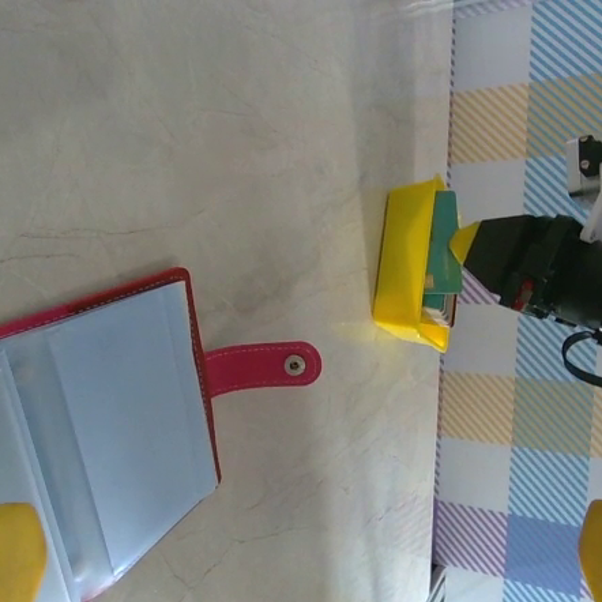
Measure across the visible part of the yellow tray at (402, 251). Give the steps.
Actual size ≈ 12.4 cm
Opposite edges: (407, 186), (411, 340)
Size in the image = √((411 - 407)² + (340 - 186)²) = 154 px
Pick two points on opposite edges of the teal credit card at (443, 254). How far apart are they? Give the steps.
Actual size ≈ 8.1 cm
Opposite edges: (443, 191), (443, 293)
Size in the image = 293 - 191 = 102 px
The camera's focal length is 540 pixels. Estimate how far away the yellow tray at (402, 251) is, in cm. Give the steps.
Depth = focal length × actual size / size in the image = 540 × 12.4 / 154 = 43.5 cm
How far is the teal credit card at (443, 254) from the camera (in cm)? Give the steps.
Depth = focal length × actual size / size in the image = 540 × 8.1 / 102 = 42.9 cm
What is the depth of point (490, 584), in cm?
69.1
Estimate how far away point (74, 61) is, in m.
0.17
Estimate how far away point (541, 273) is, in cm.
34.3
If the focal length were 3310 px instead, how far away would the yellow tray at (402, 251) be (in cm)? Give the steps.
Depth = focal length × actual size / size in the image = 3310 × 12.4 / 154 = 266.5 cm
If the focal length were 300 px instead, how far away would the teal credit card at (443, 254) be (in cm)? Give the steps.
Depth = focal length × actual size / size in the image = 300 × 8.1 / 102 = 23.8 cm
